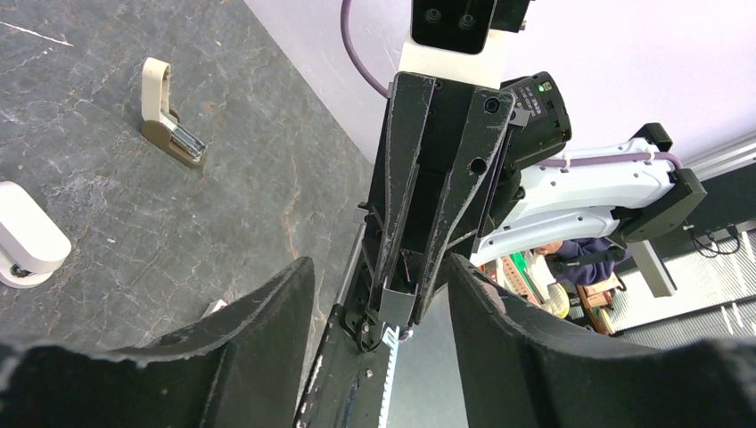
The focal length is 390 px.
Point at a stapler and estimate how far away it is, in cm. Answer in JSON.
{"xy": [169, 114], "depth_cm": 36.4}
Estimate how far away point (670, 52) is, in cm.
62.4
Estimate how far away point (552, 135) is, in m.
0.284
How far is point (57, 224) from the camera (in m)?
0.271
